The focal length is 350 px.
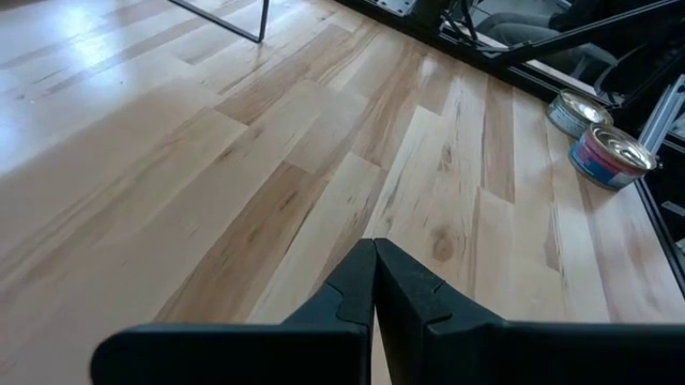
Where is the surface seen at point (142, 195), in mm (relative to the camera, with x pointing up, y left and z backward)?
(0, 139, -238)

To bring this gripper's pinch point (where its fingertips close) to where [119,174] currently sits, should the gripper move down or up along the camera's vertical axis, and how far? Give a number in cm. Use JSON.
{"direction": "up", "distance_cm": 3.4}

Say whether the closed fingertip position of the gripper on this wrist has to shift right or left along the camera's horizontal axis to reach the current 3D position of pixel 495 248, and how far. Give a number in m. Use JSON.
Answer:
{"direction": "right", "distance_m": 0.123}

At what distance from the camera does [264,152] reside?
0.300 meters

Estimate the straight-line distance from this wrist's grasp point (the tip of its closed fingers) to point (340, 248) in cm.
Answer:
15.1

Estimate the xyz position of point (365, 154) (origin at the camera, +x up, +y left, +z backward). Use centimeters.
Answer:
(4.0, -2.0, -33.8)

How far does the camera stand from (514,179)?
39.0 cm

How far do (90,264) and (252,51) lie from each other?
0.953 feet

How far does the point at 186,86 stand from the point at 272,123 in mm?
89

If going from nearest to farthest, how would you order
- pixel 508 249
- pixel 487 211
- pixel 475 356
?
pixel 475 356 → pixel 508 249 → pixel 487 211

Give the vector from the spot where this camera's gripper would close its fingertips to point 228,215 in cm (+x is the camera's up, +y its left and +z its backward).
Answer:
(0.5, 9.3, -13.8)

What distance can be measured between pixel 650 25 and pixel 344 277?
0.626m

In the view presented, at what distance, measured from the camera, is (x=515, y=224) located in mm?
337

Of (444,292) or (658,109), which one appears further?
(658,109)

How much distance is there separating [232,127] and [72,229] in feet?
0.474

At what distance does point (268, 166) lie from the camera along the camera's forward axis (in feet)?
0.952

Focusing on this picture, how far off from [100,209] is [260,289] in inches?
4.58

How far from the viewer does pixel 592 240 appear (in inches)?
14.07

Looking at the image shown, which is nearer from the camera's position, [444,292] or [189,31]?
[444,292]

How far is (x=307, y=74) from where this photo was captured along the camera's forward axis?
1.324ft

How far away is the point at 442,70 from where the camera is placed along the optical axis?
0.528 meters

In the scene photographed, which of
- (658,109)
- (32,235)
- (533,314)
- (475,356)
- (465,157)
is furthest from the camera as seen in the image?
(658,109)

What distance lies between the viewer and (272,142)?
31.1 cm

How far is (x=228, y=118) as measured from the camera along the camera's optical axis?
31.5 centimetres

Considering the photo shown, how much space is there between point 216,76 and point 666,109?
60.4cm

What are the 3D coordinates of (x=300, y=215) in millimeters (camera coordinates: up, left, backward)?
(-15, 34, -266)

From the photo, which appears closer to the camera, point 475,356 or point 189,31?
point 475,356
